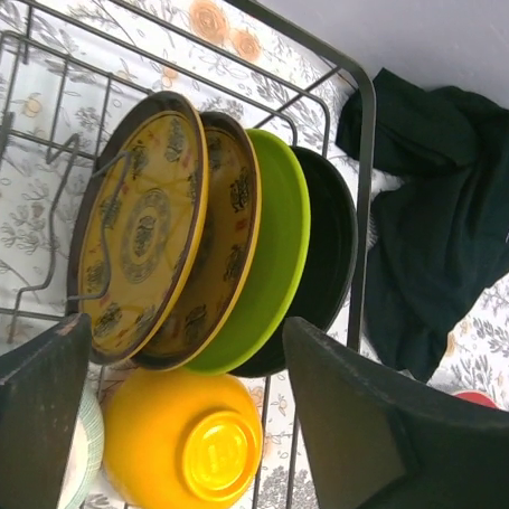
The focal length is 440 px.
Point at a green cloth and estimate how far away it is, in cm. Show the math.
Position in the image: (449, 232)
Endpoints: (444, 350), (455, 87)
Apparent size = √((455 - 444)² + (350 - 87)²) = 263 px
True size ≈ 26.5 cm
Depth = focal length · true size / apparent size = 440 · 26.5 / 263 = 44.3 cm
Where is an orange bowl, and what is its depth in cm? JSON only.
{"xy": [182, 430], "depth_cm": 25.0}
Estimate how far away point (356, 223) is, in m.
0.234
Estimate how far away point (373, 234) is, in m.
0.448
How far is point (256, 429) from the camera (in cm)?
27.8
